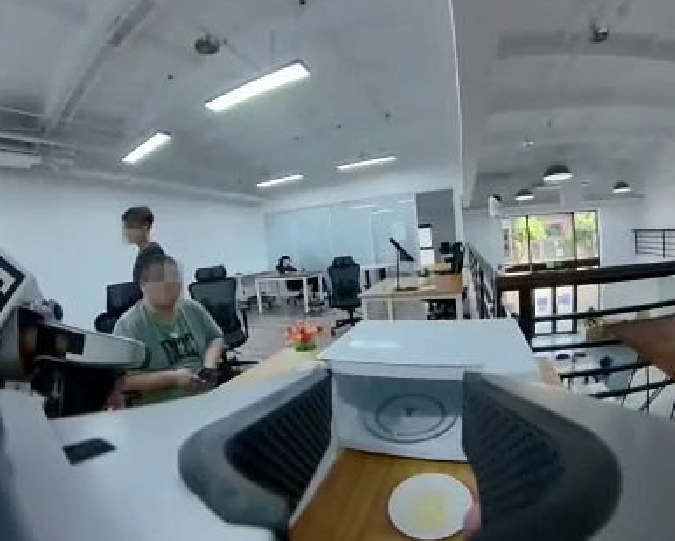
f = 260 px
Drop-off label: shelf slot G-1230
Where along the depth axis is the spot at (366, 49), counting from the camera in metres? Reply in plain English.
Somewhere near 2.49 m.

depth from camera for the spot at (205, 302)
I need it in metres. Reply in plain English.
Maybe 2.81 m.

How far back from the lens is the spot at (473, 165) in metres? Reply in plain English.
The depth is 2.87 m.

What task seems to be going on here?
Heating food in a microwave.

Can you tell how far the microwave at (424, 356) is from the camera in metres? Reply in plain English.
0.50 m, roughly.

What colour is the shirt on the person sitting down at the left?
The seated person's shirt is green.

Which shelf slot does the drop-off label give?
The label gives shelf slot G-1230.

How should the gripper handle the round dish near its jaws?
Hold it by the rim and keep it level so that whatever is on it doesn't slide off.

